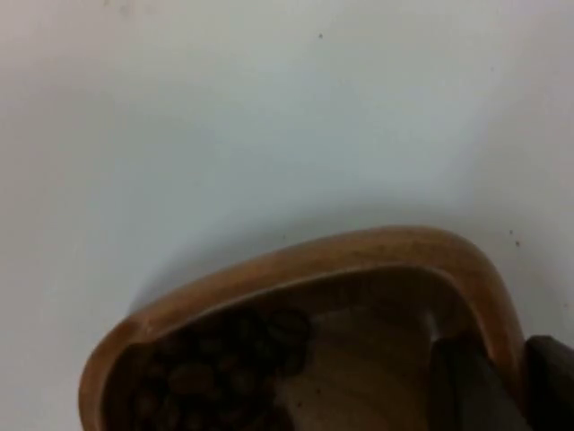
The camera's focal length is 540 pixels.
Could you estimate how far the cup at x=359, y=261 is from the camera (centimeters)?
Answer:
approx. 12 centimeters
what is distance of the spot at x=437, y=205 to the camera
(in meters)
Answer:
approx. 0.13 meters
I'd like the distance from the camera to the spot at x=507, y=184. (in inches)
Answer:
approx. 5 inches
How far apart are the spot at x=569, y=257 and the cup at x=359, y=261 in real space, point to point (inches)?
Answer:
approx. 2 inches
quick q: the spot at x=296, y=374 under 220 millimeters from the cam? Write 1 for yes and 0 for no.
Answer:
1
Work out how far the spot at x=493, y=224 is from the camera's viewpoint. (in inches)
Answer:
approx. 5 inches
